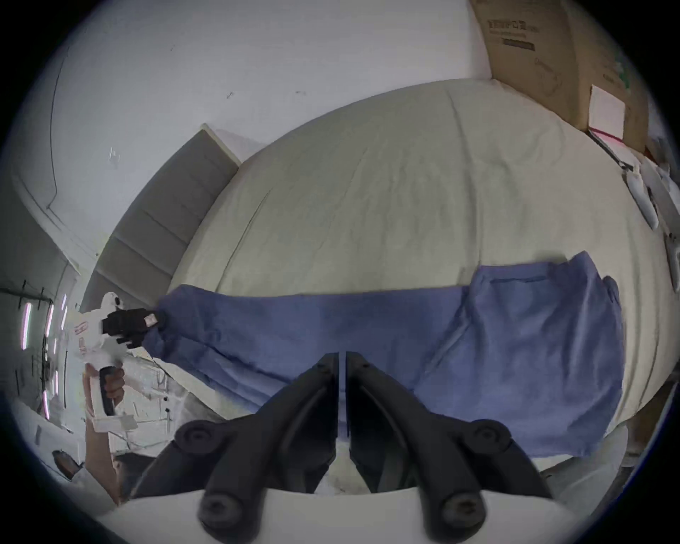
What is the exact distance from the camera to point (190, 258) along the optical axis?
0.642 m

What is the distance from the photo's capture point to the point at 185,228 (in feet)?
2.450

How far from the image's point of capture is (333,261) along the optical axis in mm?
285

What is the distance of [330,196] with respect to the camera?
0.370 meters

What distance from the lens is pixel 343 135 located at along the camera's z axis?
0.520 meters

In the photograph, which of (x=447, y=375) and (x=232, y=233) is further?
(x=232, y=233)

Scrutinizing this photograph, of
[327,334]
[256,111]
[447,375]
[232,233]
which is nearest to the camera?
[447,375]

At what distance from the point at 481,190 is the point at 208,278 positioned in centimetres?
60.6

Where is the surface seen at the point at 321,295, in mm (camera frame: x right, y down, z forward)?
(-24, 30, 259)

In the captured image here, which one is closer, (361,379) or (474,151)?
(361,379)

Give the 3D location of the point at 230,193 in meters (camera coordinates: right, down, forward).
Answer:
(-0.499, -0.360, 0.783)

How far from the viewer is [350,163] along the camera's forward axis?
406 mm

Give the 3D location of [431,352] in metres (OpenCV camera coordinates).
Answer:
(0.084, 0.074, 0.163)

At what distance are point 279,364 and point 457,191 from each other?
33.8cm

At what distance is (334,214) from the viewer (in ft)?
1.103

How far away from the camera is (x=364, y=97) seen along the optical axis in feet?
2.344

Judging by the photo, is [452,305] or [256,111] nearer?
[452,305]

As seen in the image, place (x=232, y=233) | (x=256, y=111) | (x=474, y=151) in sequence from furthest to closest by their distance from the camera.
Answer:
(x=256, y=111), (x=232, y=233), (x=474, y=151)

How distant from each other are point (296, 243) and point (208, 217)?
0.697 meters

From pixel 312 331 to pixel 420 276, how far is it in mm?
142

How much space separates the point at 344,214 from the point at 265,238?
186mm

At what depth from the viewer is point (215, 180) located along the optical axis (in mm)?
898

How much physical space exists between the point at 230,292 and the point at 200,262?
0.299 meters
